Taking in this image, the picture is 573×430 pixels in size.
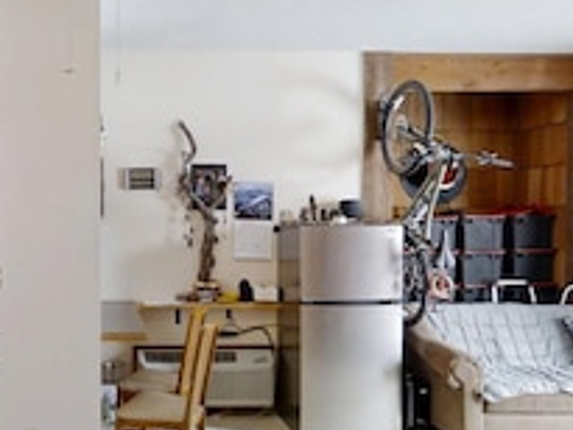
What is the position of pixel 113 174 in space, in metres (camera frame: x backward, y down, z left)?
(-5.13, -0.31, 1.34)

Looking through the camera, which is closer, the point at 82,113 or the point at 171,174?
the point at 82,113

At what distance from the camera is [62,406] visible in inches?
134

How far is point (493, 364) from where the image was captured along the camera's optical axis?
5227 millimetres

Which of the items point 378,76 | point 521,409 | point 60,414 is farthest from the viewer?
point 378,76

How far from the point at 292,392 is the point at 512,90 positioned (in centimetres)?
301

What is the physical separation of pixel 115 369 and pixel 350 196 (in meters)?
2.25

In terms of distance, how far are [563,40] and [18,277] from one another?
13.6ft

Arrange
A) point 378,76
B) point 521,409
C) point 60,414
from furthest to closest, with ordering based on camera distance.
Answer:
point 378,76, point 521,409, point 60,414

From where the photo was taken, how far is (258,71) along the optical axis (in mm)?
5456

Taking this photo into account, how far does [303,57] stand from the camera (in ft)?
18.2

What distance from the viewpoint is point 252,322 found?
17.5 feet

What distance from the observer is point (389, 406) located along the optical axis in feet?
15.9

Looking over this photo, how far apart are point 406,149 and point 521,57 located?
3.86ft

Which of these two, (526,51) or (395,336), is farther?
(526,51)

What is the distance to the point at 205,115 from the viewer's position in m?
5.33

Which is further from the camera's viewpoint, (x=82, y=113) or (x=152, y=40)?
(x=152, y=40)

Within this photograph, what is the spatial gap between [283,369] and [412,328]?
0.94 meters

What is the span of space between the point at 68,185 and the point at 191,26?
164 centimetres

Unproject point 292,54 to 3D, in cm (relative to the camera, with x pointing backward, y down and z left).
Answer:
(-553, -123, 3)

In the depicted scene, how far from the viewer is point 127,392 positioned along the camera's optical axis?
398cm

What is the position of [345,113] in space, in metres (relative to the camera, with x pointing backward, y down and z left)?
(-5.65, -0.78, -0.37)

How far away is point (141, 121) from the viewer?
205 inches
